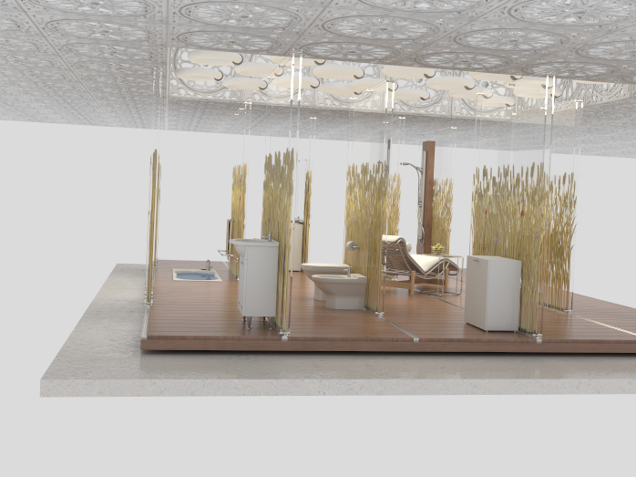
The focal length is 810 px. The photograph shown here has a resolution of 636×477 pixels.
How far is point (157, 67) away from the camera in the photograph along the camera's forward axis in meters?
10.0

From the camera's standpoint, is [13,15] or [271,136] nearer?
[13,15]

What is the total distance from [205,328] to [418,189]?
8.03m

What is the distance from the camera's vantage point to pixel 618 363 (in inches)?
302

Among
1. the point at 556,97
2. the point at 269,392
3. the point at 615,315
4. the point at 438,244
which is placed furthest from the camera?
the point at 556,97

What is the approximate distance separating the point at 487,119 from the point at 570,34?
2283 millimetres

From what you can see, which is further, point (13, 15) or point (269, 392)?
point (13, 15)

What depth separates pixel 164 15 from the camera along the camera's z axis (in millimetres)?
6995

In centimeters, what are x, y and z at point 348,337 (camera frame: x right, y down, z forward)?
(28, 92, 750)

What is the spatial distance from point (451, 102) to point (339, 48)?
645 cm

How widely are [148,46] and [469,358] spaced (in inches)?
182

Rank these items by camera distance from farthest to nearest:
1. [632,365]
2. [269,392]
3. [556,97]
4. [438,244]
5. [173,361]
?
[556,97] > [438,244] > [632,365] > [173,361] > [269,392]

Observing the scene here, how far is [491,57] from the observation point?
8.24m

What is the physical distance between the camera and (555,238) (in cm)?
1012

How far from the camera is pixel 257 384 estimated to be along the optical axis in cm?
638

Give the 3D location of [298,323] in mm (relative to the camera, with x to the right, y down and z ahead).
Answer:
(-197, 854, 8195)

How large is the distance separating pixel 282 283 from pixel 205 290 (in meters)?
3.42

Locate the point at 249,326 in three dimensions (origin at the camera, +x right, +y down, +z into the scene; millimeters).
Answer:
(-654, 840, 7736)

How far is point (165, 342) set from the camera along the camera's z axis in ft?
23.4

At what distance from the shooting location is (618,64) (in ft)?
27.1

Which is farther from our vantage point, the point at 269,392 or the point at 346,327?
the point at 346,327

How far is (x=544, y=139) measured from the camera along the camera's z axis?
7786 mm

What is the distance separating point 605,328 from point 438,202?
608 centimetres
